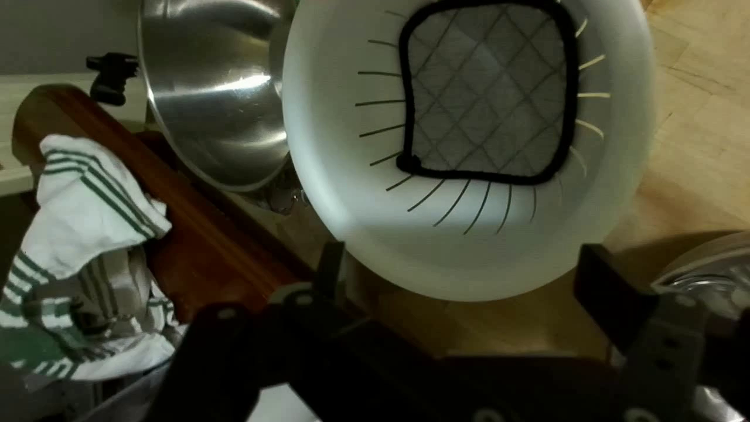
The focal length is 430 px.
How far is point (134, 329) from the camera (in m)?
0.462
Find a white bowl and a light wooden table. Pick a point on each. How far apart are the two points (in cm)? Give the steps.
White bowl: pixel (353, 200), depth ≈ 37.0 cm
Light wooden table: pixel (685, 146), depth ≈ 34.3 cm
Gap across the image ≈ 27.0 cm
Depth gap = 37.0 - 34.3 = 2.7 cm
Straight-line distance = sqrt(gap across the image^2 + depth gap^2) = sqrt(27.0^2 + 2.7^2) = 27.1 cm
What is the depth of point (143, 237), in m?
0.453
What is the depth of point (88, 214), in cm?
45.0
